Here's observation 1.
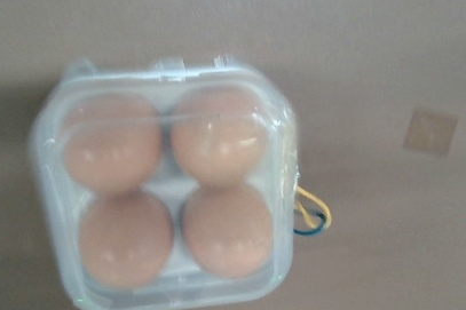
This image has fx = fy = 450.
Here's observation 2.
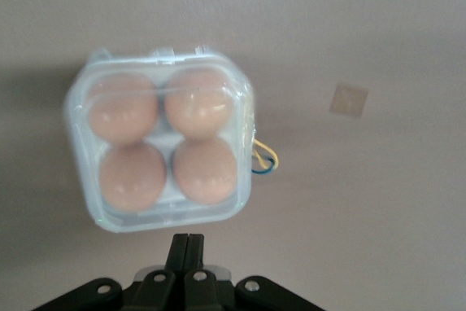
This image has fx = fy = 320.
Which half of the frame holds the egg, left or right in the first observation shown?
Left
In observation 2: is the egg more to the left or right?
Left
